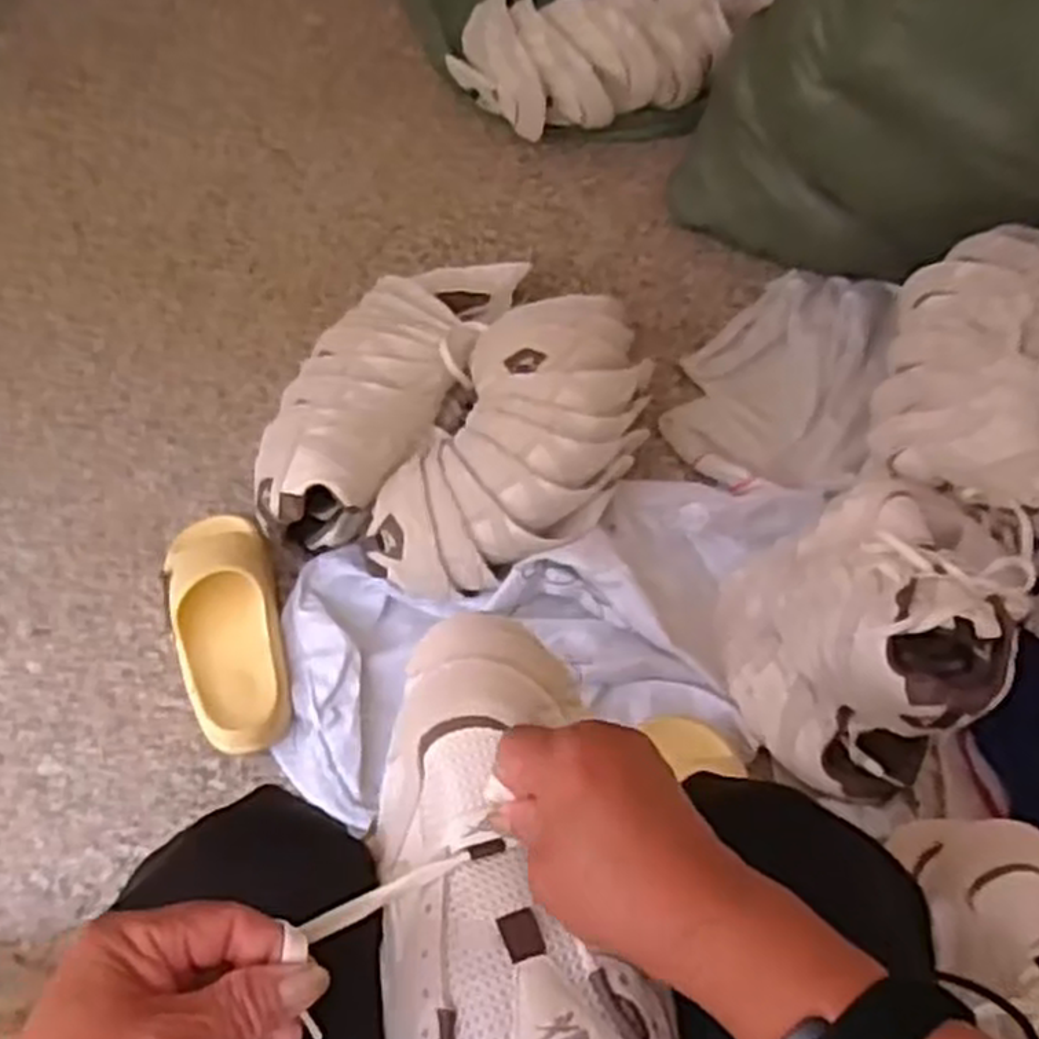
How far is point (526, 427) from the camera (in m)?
0.956
